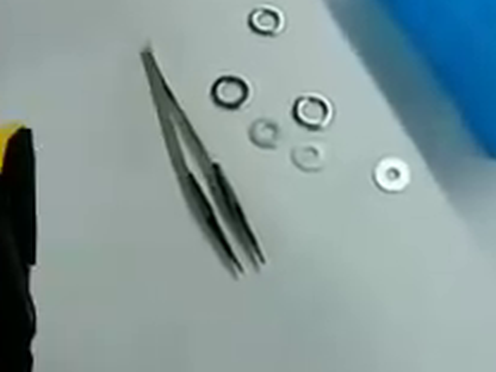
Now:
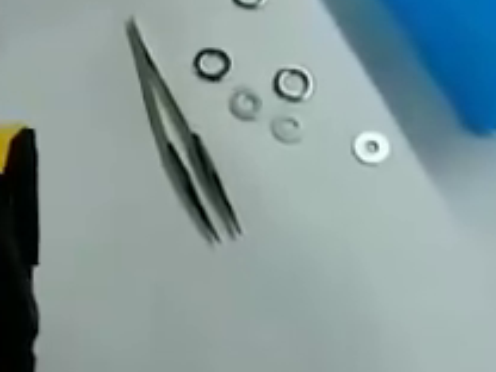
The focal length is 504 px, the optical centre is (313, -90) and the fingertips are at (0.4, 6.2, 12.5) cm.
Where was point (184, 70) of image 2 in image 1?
[202, 98]
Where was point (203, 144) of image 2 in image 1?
[224, 173]
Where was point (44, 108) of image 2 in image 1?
[55, 132]
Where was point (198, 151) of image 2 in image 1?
[219, 182]
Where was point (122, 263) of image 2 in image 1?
[142, 294]
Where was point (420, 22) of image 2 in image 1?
[437, 47]
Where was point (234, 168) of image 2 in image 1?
[255, 197]
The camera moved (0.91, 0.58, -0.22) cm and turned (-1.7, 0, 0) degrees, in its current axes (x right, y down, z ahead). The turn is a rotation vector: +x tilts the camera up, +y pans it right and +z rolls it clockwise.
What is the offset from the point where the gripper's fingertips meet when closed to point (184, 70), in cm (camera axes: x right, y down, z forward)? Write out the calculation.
Same point in image 1: (202, 98)
Lens distortion: noticeable, but triangulation still works here
Corrected for the turn = (202, 98) rotated by (1.7, 0, 0) degrees = (203, 81)
Parallax in x = 203 - 184 = 19 px
Pixels from centre = 203 - 313 = -110 px
Depth = (focal length × move right - pixels from centre × move ahead) / parallax = (504 × 0.91 - (-110) × (-0.22)) / 19 = (458.64 - 24.2) / 19 = 434.44 / 19 = 22.9 cm
Right of the camera ≈ -6.2 cm
Down from the camera ≈ 7.7 cm
Offset = (right, down, depth) - fingertips = (-6.2, 7.7, 22.9) - (0.4, 6.2, 12.5) = (-6.6, 1.5, 10.4) cm
Between the fingers? no
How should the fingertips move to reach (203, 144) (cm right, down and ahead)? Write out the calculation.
Same point in image 1: (224, 173)
Lens distortion: noticeable, but triangulation still works here
Corrected for the turn = (224, 173) rotated by (1.7, 0, 0) degrees = (225, 154)
Parallax in x = 225 - 203 = 22 px
Pixels from centre = 225 - 313 = -88 px
Depth = (focal length × move right - pixels from centre × move ahead) / parallax = (504 × 0.91 - (-88) × (-0.22)) / 22 = (458.64 - 19.36) / 22 = 439.28 / 22 = 20.0 cm
Right of the camera ≈ -4.8 cm
Down from the camera ≈ 10.2 cm
Offset = (right, down, depth) - fingertips = (-4.8, 10.2, 20.0) - (0.4, 6.2, 12.5) = (-5.2, 4.0, 7.5) cm
Between the fingers? no
